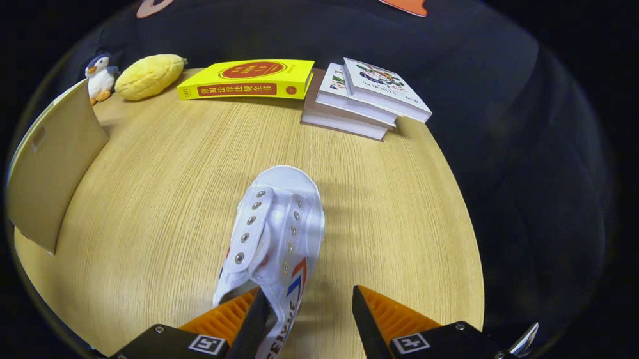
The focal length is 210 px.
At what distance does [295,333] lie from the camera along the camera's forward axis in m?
0.133

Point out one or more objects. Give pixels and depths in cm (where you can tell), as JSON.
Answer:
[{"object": "yellow book", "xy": [252, 80], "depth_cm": 31.3}, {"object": "white canvas shoe", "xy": [277, 223]}, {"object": "small penguin toy", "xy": [100, 76]}, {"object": "wooden table", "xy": [163, 211], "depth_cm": 18.9}, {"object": "storage box", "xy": [54, 166]}, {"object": "yellow plush", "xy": [149, 76]}]

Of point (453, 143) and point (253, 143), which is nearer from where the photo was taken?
point (253, 143)

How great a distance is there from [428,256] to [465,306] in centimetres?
10.5

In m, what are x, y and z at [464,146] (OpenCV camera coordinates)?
(0.579, -0.174, 0.693)

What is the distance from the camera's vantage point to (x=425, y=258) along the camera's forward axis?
219 millimetres

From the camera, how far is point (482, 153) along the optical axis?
63.5 centimetres

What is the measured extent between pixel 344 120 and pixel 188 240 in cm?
30.7

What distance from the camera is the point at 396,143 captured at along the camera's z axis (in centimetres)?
38.3

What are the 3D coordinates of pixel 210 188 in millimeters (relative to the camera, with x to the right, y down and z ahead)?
(-130, 9, 226)

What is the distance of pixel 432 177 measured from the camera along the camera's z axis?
1.123 feet

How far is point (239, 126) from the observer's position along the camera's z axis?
31.2 cm

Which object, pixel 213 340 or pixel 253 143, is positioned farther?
pixel 253 143

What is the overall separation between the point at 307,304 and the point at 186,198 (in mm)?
188

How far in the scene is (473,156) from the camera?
680 mm

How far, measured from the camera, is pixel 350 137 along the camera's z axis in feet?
1.162

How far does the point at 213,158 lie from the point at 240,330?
246mm

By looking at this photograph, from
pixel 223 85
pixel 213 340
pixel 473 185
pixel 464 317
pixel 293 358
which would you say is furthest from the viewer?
pixel 473 185
